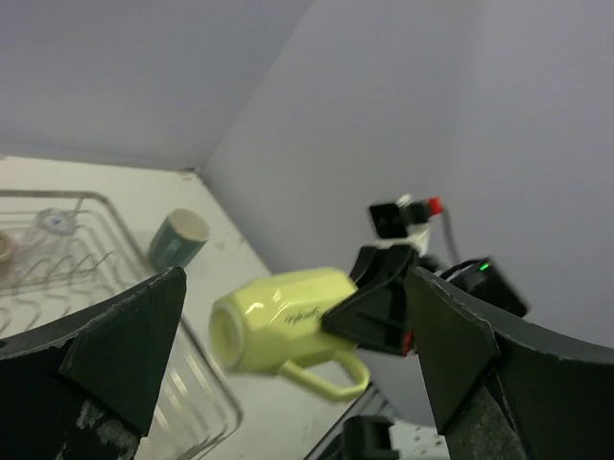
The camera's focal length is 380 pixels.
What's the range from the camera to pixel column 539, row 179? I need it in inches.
26.9
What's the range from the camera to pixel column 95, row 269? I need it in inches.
23.6
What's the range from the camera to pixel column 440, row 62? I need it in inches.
29.8
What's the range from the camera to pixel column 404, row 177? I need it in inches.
31.7
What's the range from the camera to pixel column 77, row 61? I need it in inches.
25.1
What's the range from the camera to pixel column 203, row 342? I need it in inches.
25.1
